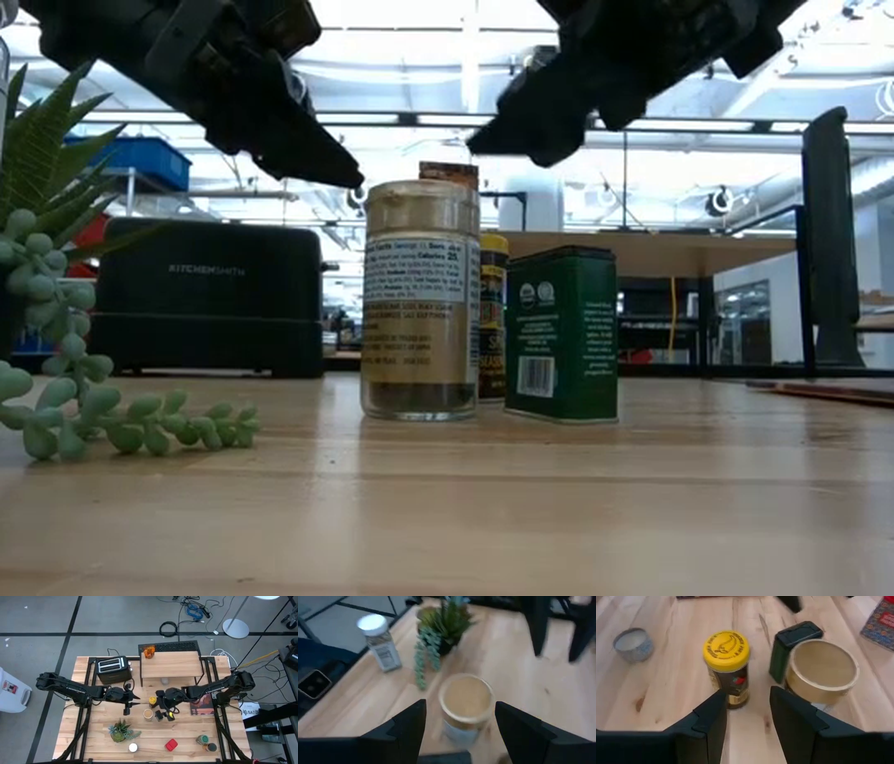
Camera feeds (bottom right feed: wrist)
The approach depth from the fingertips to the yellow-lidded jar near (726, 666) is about 0.064 m.
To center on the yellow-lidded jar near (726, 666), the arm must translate left.
